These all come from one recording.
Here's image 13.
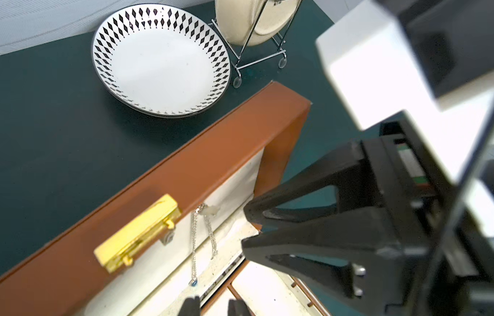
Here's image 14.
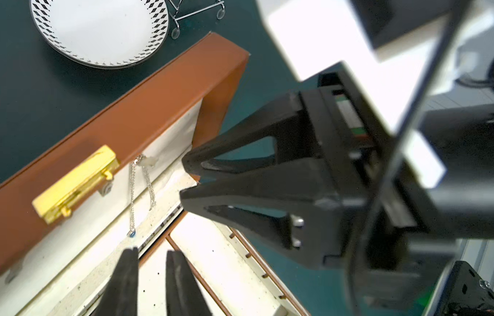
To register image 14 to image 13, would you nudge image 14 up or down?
Down
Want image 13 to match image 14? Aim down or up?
Down
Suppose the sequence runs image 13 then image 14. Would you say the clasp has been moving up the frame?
Yes
